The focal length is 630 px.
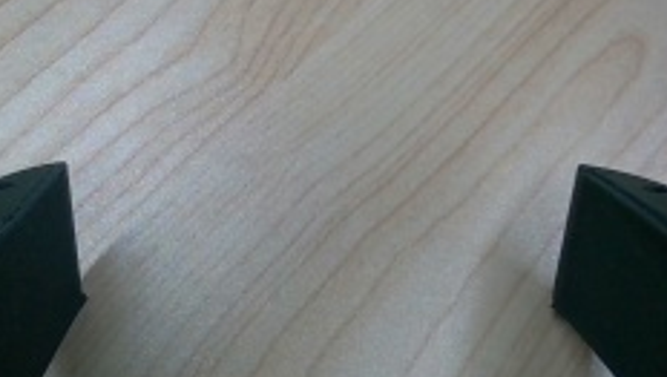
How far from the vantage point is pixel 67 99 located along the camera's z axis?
0.115 metres

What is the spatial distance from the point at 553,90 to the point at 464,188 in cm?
2.9

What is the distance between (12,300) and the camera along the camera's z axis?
0.066m

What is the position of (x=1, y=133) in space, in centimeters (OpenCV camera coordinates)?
(-6.2, -1.0, 11.0)

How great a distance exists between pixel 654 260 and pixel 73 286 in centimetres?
7.8

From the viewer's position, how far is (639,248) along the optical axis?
0.080 metres

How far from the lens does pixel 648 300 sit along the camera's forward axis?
0.261 ft

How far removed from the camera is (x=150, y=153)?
0.112 metres

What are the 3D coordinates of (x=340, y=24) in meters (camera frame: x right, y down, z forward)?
(0.001, -0.033, 0.129)

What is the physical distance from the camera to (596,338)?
0.095 meters

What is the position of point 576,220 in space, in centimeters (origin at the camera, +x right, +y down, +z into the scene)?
(3.4, 0.4, 9.1)

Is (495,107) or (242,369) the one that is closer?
(242,369)

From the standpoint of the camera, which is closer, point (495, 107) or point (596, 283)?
point (596, 283)

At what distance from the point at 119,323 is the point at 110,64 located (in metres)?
0.052

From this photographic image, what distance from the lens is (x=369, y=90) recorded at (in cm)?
12.2

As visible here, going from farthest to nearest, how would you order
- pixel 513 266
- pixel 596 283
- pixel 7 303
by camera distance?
pixel 513 266, pixel 596 283, pixel 7 303

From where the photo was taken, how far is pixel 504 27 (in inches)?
5.20

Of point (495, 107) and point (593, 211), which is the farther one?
point (495, 107)

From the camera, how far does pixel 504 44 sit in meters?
0.130

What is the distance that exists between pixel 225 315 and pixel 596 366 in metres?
0.059

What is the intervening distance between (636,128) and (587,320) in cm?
4.6

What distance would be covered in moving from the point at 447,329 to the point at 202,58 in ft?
0.224

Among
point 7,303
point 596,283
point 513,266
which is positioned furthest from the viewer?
point 513,266
